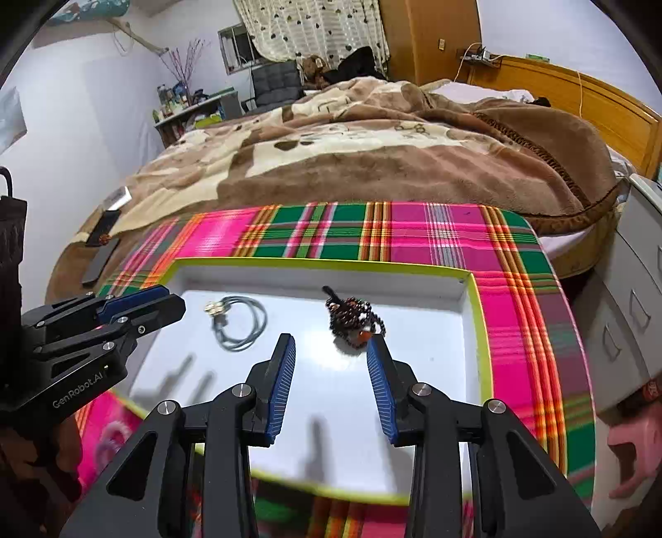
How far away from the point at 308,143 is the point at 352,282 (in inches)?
22.83

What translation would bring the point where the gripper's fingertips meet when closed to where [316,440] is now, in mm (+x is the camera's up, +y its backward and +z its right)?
(-64, -6, -9)

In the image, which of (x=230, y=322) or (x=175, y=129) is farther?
(x=175, y=129)

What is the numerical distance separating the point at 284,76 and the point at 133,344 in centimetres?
248.3

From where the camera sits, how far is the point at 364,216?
0.284m

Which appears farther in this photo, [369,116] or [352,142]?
[369,116]

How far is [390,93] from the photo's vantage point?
2.948 ft

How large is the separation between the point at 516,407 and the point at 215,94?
2.770 metres

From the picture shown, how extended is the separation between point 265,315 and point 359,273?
84 mm

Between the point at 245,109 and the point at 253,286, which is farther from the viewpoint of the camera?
the point at 245,109

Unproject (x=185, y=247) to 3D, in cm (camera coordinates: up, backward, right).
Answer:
(4.2, -30.6, -19.5)

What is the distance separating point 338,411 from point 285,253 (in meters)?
0.168

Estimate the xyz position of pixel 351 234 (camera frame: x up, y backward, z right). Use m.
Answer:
(0.046, -0.265, 0.024)

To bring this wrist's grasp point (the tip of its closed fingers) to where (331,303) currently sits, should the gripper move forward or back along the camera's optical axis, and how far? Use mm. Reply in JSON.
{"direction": "forward", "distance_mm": 51}

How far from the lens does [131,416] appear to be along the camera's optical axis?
0.491 feet

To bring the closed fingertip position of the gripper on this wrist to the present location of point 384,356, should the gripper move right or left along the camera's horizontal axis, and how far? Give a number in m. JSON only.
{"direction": "right", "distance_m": 0.022}

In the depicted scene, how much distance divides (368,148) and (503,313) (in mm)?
530

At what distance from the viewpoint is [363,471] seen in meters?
0.117

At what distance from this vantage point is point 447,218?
263 millimetres

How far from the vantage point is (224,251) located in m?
0.282

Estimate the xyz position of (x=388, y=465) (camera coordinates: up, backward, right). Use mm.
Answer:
(-110, -117, 35)

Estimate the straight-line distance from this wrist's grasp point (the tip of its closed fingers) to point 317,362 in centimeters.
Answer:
5.0

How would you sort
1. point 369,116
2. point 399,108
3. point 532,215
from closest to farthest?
point 532,215 < point 369,116 < point 399,108

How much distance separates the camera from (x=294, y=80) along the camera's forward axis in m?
1.767

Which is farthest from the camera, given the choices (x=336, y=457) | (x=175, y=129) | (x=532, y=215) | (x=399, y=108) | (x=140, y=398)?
(x=175, y=129)

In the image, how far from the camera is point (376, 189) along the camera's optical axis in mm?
450

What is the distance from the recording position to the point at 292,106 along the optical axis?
99.2 cm
